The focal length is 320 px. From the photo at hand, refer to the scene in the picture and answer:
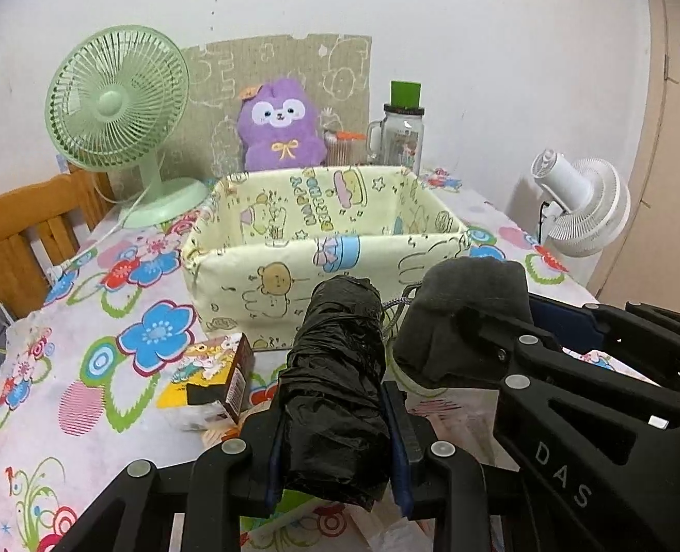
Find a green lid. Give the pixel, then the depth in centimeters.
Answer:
(406,95), 46.9 centimeters

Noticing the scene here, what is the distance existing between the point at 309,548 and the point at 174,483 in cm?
12.4

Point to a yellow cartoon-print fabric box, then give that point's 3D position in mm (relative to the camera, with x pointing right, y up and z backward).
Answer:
(238,275), at (-61, 1, -186)

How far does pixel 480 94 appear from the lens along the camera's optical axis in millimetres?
605

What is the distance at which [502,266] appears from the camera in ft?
0.437

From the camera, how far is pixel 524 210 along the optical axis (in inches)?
32.75

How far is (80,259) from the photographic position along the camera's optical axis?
1.207 ft

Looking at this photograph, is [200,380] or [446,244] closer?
[200,380]

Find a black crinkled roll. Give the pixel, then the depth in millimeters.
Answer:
(336, 358), 109 millimeters

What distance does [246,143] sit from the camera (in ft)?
1.647

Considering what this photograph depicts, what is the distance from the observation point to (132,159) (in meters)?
0.364

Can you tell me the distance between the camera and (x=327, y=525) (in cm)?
14.0

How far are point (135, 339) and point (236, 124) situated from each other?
46.6cm

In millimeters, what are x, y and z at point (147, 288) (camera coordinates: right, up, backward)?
(-217, -9, -312)

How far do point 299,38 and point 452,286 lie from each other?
22.84 inches

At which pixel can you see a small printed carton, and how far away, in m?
(218, 378), 0.177 m

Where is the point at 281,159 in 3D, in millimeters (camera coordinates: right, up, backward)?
(-93, 190, -483)

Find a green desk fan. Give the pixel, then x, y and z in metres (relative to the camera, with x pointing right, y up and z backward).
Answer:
[117, 100], at (-0.276, 0.231, -0.282)

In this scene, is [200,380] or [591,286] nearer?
[200,380]

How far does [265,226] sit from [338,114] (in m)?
0.385

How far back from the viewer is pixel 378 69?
1.783 ft

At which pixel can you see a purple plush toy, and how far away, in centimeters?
(280, 126), 47.6 centimeters

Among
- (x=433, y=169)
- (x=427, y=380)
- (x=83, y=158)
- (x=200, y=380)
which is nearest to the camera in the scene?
(x=427, y=380)
